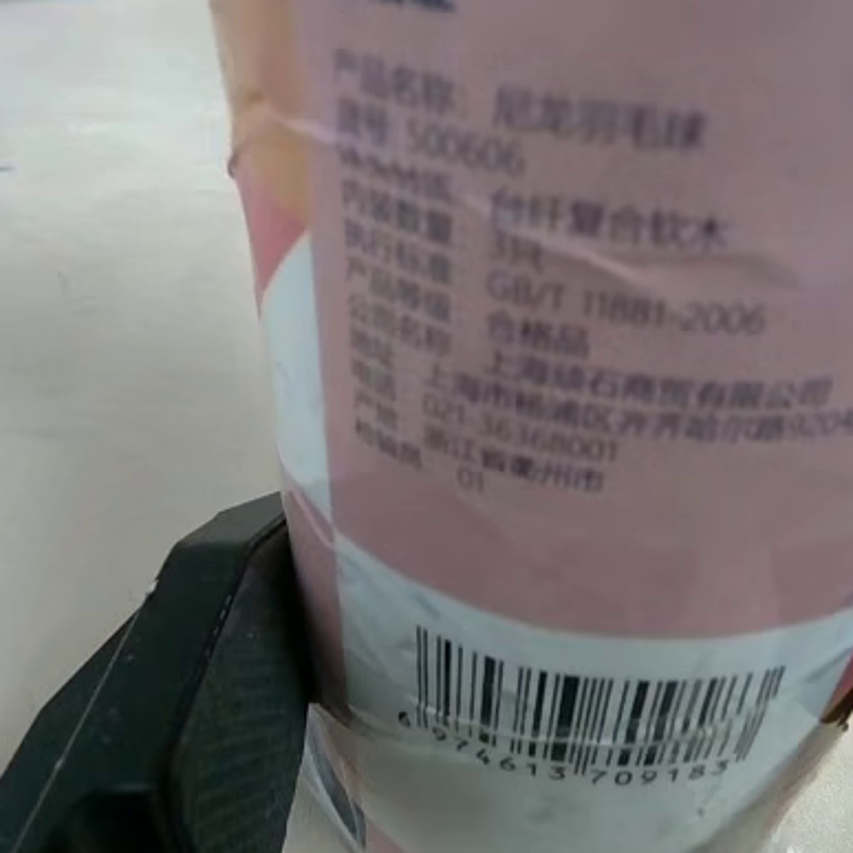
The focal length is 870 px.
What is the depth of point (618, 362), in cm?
5.2
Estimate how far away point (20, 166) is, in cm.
23.5
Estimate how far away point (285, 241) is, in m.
0.058
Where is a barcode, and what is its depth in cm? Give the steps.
Location: (582, 721)
Edges: (417, 689), (759, 727)
Size in the image = √((759 - 417)² + (727 - 689)²) = 344 px
True size ≈ 2.6 cm
Depth = focal length × true size / size in the image = 870 × 2.6 / 344 = 6.6 cm
